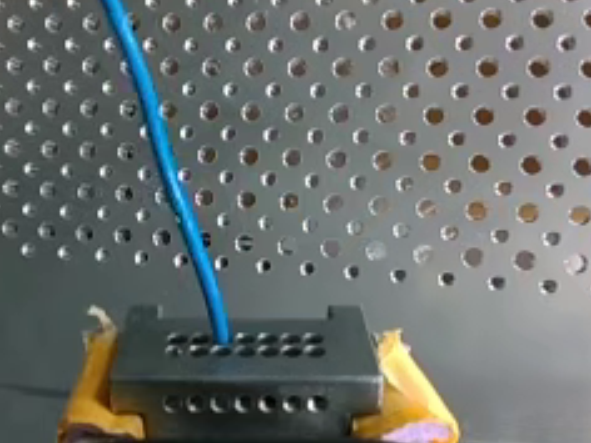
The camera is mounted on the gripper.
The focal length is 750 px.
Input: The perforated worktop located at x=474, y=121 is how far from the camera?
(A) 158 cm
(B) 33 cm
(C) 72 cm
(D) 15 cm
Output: B
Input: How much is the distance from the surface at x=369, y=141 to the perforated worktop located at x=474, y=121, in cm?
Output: 4 cm
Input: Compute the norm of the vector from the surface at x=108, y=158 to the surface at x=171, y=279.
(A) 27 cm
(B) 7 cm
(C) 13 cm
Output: B
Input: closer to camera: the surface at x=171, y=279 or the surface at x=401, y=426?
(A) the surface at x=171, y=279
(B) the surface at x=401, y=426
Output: B
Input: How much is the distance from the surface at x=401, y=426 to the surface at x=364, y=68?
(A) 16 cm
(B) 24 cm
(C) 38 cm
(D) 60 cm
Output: B
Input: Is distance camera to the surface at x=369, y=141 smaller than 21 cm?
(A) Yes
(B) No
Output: B
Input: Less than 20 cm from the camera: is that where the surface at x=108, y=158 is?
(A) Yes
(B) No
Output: B
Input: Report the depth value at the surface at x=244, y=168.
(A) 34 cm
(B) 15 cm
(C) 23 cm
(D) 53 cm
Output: A
